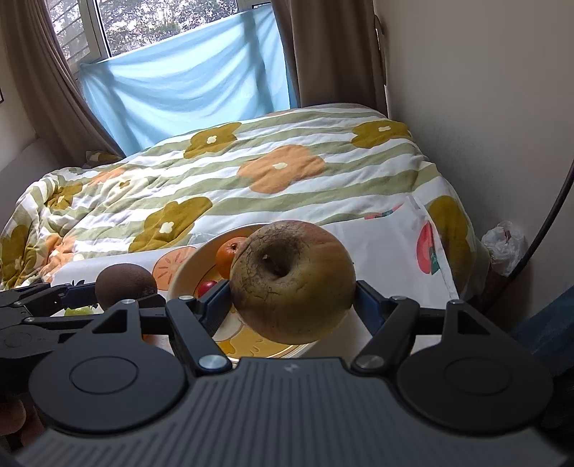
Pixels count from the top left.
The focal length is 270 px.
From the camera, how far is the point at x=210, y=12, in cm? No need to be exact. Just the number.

113

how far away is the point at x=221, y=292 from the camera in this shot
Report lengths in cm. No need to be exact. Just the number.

12

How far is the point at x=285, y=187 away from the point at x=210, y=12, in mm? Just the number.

1230

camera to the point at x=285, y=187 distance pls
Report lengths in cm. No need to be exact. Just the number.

79

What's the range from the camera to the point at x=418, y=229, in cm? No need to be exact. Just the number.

31

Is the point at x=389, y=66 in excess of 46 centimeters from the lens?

Yes

